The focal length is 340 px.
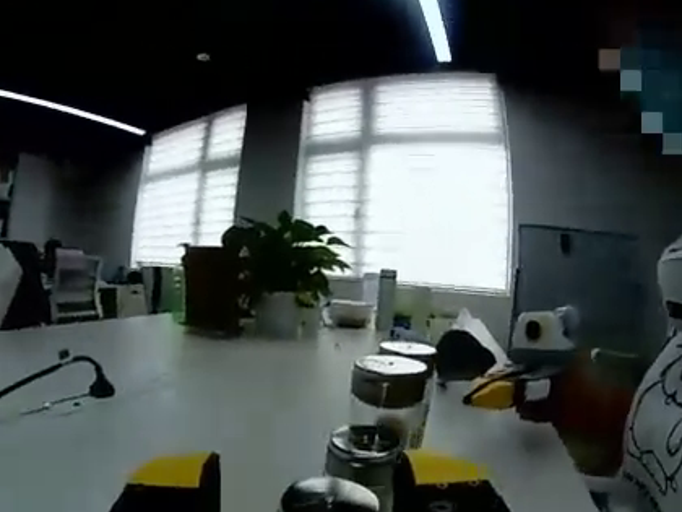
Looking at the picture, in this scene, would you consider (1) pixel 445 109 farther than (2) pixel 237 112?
No

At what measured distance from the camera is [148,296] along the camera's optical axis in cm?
157.3

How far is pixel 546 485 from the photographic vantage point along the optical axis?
0.236 m

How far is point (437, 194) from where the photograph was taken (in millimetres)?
2491

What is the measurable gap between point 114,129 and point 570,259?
5.539 meters

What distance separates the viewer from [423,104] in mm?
2592

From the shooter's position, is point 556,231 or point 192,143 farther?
point 192,143

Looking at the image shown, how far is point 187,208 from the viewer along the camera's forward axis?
345.4cm

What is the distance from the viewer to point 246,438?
12.81 inches

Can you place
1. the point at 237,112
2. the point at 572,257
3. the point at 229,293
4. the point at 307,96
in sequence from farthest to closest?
the point at 237,112 > the point at 307,96 > the point at 572,257 > the point at 229,293

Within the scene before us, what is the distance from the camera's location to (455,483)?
7.1 cm

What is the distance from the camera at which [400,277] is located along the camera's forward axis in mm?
2555

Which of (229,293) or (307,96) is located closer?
(229,293)

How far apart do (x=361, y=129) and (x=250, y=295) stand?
220.0cm

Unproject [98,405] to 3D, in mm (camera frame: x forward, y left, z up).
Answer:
(327, 312, -183)

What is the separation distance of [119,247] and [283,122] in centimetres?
274.5

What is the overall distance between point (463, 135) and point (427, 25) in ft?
3.016

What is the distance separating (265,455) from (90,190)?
5.556 meters

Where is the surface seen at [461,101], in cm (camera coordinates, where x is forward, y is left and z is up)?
(246.7, -99.1, 127.4)

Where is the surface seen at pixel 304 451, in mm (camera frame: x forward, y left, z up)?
(314, 36, -202)

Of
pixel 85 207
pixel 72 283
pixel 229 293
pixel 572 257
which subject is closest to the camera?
pixel 229 293

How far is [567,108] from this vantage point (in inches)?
82.00

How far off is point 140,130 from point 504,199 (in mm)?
3980
